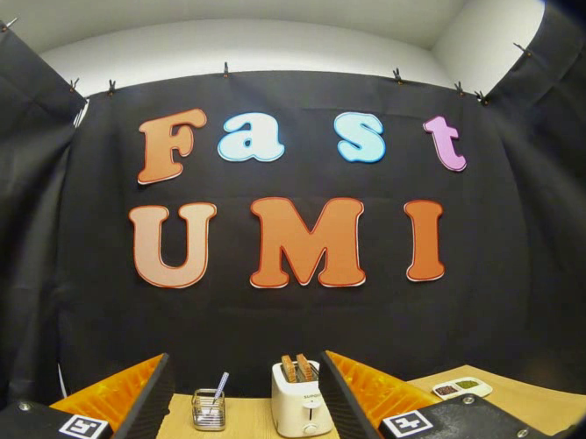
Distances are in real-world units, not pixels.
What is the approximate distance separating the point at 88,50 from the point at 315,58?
1.945 metres

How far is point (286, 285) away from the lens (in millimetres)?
737

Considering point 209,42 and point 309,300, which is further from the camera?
point 209,42

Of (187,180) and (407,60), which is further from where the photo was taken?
(407,60)

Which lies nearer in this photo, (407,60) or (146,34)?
(146,34)

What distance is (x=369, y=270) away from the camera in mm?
769

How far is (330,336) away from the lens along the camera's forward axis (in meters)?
0.711

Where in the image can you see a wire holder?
(209,410)

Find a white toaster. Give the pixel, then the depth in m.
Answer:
(301, 404), 0.410 m

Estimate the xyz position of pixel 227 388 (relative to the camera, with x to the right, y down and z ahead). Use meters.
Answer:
(-0.163, 0.536, 0.650)

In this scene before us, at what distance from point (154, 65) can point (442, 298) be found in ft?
7.400

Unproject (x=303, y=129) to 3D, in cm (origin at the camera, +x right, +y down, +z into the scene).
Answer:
(4.3, -33.7, 89.7)

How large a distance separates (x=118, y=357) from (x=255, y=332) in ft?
1.422

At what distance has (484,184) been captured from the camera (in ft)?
3.041

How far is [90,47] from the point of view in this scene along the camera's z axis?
1.606m

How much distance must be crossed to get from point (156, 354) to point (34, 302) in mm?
408

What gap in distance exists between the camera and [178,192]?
0.796 meters

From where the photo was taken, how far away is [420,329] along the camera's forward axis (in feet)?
2.434

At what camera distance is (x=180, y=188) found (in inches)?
31.51
